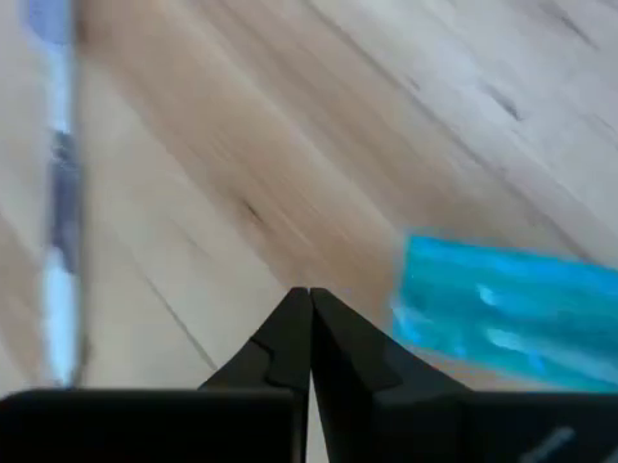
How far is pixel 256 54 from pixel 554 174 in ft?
0.35

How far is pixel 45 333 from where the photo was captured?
7.35 inches

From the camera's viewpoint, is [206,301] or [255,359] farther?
[206,301]

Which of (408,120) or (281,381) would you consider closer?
(281,381)

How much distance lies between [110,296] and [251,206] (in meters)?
0.08

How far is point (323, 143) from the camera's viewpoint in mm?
149

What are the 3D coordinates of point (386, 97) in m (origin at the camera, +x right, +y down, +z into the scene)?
(0.025, -0.045, 0.142)

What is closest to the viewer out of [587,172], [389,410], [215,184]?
[389,410]

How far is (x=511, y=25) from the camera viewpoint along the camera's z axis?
13.2 centimetres

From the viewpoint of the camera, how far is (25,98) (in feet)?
0.60

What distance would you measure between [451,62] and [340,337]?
4.02 inches

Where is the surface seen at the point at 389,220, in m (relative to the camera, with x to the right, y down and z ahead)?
(0.027, -0.004, 0.144)

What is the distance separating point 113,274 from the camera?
17.5 cm

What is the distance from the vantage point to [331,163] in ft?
0.49

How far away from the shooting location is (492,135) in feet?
0.44

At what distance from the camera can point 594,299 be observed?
0.411 ft

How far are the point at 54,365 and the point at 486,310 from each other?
0.579ft

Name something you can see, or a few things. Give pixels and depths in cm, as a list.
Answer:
- blue tube (527, 315): 12.9 cm
